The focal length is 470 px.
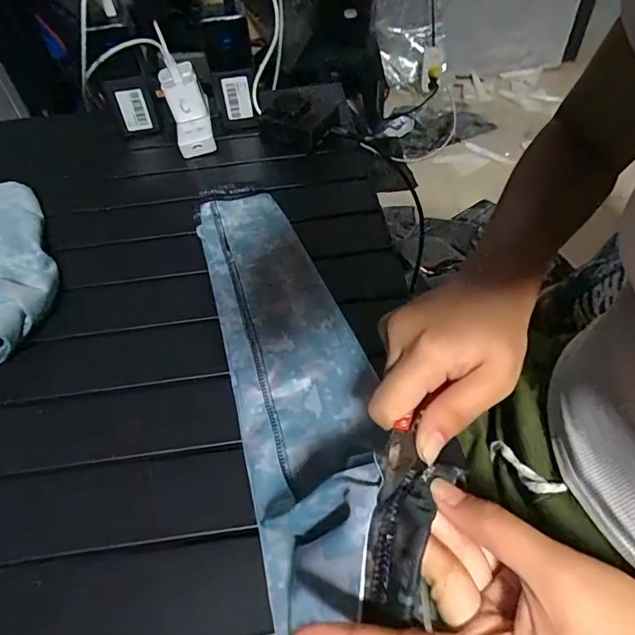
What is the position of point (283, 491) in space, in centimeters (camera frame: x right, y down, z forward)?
(-2.1, 10.9, 29.6)

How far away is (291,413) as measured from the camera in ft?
1.119

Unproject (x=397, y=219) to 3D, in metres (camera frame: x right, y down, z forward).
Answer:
(0.190, -0.233, 1.098)

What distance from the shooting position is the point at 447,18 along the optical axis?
1.374 m

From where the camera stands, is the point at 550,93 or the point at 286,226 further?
the point at 550,93

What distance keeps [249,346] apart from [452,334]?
0.613 feet

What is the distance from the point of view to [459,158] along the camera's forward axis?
1.250 metres

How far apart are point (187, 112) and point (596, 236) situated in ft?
1.555

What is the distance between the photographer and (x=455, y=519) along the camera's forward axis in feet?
0.656

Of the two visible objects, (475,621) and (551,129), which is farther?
(551,129)

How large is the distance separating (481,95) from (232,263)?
1359 millimetres

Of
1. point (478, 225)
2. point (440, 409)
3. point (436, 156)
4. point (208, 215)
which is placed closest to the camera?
point (440, 409)

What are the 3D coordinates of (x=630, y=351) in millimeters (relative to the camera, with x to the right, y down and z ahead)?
(196, 21, 293)

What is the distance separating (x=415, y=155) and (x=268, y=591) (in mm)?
1181

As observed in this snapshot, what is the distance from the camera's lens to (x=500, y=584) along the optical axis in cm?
20.0

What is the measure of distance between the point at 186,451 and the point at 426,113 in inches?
50.88

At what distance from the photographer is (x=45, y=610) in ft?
0.899

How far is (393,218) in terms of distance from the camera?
1094 millimetres

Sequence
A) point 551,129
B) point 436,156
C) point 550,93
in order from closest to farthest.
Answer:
point 551,129 < point 436,156 < point 550,93

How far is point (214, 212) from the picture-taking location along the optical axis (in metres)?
0.446

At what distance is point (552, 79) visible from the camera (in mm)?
1476

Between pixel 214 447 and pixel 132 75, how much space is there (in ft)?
1.469
